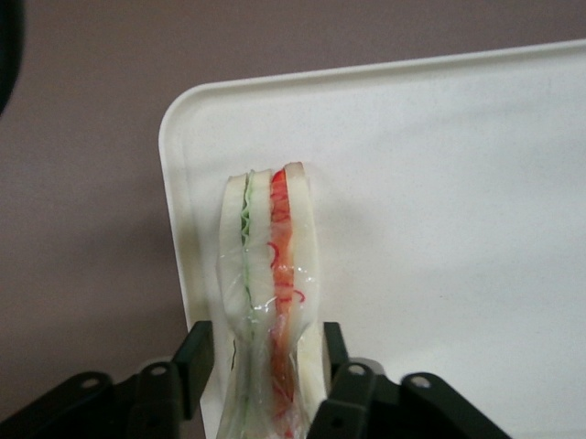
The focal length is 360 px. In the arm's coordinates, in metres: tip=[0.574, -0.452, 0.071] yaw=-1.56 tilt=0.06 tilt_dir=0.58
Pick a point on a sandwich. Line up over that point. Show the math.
Sandwich: pixel (273, 303)
Going straight down, the gripper lands at: (269, 337)
Gap right in the picture: about 0.001 m
Gap up in the picture: about 0.015 m
Picture right, in the arm's axes = (cos(yaw), sin(yaw)) = (cos(-1.56), sin(-1.56)) = (0.011, -1.000)
Picture up, in the arm's axes = (-sin(yaw), cos(yaw)) = (1.000, 0.011)
Move = gap right * picture right + gap up * picture up = 0.001 * (0.011, -1.000) + 0.015 * (1.000, 0.011) = (0.015, -0.001) m
Target = tip + move = (0.574, -0.452) + (0.015, -0.001) = (0.589, -0.453) m
Length of the move = sqrt(0.015^2 + (-0.001)^2) = 0.015 m
Lined up already (within 0.02 m)? 0.015 < 0.02, so yes
